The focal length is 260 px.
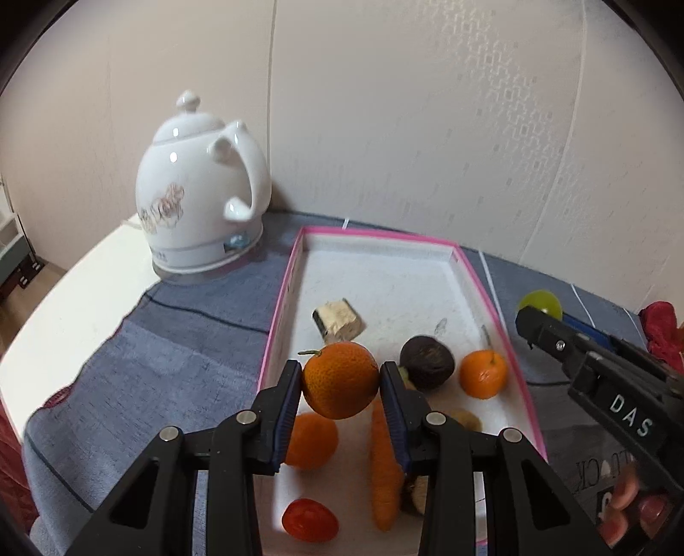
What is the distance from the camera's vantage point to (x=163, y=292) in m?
0.235

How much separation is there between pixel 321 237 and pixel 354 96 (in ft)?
0.588

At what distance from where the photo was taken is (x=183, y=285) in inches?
9.67

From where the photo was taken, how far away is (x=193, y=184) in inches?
7.49

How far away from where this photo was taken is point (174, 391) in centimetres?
16.0

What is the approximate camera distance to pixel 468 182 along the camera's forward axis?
280mm

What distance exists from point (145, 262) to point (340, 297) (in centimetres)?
25.9

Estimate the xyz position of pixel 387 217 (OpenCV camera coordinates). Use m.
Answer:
(0.065, -0.112, 0.343)

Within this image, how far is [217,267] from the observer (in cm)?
25.1

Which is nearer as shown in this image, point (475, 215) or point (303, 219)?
point (475, 215)

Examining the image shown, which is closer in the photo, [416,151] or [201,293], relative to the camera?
[201,293]

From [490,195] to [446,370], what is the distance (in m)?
0.246

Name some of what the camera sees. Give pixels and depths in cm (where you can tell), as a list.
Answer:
- pink-rimmed tray (280, 317): 20.2 cm
- carrot (383, 466): 12.5 cm
- dark round fruit (428, 362): 17.6 cm
- white kettle (201, 197): 19.9 cm
- small tangerine (483, 373): 16.4 cm
- red rag (663, 325)

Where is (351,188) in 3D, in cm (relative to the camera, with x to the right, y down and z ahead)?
(1.5, -14.6, 32.6)

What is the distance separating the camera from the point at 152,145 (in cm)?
17.9

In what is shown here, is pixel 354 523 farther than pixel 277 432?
Yes

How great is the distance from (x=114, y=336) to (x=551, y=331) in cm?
33.2

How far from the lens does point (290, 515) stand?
9.9cm
